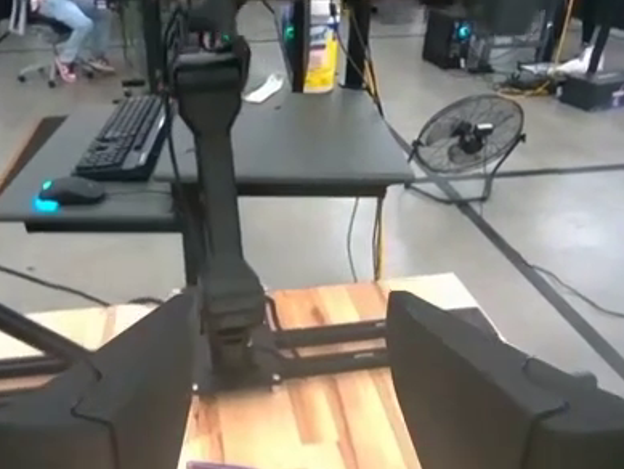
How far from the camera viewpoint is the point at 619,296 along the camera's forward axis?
7.829 feet

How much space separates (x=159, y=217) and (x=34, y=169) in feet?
1.15

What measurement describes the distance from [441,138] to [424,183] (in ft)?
1.03

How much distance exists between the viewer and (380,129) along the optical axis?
112.0 centimetres

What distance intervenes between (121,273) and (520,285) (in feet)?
5.85

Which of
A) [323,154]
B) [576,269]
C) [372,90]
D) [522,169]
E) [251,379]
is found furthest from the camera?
[522,169]

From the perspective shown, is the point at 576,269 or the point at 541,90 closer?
the point at 576,269

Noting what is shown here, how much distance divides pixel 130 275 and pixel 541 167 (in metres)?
2.62

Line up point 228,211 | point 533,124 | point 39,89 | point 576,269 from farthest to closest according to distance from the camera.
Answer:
point 39,89 > point 533,124 > point 576,269 > point 228,211

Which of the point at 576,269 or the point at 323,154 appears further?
the point at 576,269

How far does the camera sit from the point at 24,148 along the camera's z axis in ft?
11.04

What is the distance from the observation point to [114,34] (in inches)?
193.12

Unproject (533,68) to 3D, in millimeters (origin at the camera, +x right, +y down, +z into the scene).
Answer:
(1981, -1507, 4941)

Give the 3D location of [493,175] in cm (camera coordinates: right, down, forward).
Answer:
(106.5, -35.1, 324.5)

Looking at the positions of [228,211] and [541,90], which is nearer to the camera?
[228,211]

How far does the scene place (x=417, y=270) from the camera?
96.79 inches

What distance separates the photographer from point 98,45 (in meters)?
4.80

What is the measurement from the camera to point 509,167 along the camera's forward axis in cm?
345.4

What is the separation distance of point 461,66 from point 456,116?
270.8 centimetres

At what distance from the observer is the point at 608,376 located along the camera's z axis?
198.1cm

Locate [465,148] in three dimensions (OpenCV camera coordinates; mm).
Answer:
(832, -473, 2970)

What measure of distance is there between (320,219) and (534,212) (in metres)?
1.19

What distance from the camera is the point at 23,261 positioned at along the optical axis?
2.32 metres
